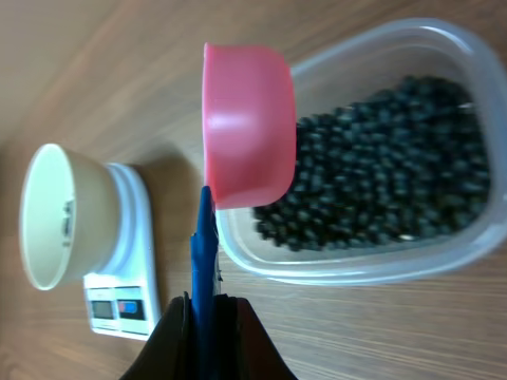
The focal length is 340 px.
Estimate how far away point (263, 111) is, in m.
0.12
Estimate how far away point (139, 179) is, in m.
0.42
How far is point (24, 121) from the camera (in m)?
0.84
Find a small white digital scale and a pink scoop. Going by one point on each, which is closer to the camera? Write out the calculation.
Small white digital scale: pixel (121, 289), depth: about 41.4 cm
Pink scoop: pixel (248, 88), depth: about 12.2 cm
Depths: 12.2 < 41.4
Closer: pink scoop
